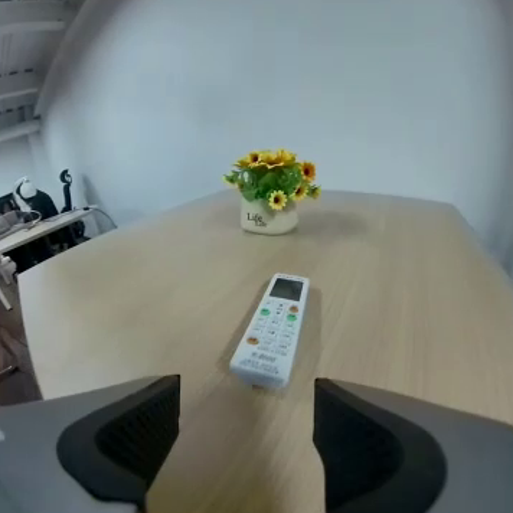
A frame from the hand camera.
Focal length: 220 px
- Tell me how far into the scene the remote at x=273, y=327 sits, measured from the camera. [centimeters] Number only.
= 17.6
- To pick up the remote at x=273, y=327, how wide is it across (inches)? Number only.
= 1.6
